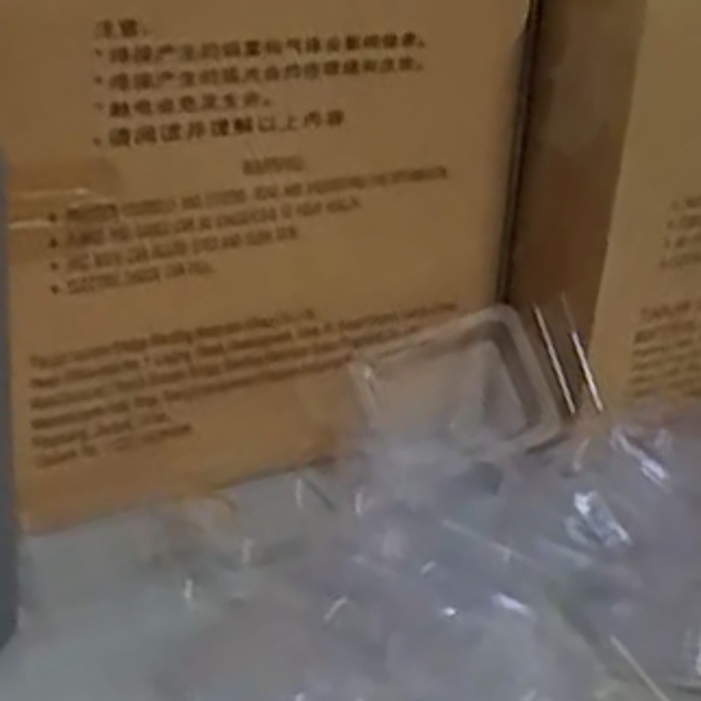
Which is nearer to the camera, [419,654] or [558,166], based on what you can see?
[419,654]

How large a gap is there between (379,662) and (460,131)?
0.261 m

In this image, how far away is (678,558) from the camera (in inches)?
22.71

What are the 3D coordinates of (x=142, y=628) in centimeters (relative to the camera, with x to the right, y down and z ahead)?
(-8.8, 11.7, 55.5)

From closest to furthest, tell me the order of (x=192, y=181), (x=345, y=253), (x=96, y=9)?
(x=96, y=9) → (x=192, y=181) → (x=345, y=253)

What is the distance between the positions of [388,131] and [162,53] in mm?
125

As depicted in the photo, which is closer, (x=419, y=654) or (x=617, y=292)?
(x=419, y=654)

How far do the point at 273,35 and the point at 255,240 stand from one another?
0.097 m

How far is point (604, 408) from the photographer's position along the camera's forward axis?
2.149 ft

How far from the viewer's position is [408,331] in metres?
0.676

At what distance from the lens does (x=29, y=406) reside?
0.582 meters

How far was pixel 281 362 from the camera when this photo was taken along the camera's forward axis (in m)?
0.645

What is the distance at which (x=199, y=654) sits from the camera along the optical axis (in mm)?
534

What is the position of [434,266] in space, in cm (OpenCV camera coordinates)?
(4.4, -4.4, 66.3)

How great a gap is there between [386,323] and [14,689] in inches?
10.15

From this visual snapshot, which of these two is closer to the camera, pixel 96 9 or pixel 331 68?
pixel 96 9

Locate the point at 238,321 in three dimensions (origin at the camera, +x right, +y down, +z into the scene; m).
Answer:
(-0.054, -0.014, 0.621)

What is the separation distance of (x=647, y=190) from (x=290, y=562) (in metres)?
0.247

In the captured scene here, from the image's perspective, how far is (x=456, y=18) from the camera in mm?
602

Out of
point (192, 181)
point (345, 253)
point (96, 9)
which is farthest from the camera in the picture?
point (345, 253)

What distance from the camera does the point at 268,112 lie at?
1.887 feet

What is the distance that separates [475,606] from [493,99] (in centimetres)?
24.8

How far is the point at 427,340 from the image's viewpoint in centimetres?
67.5
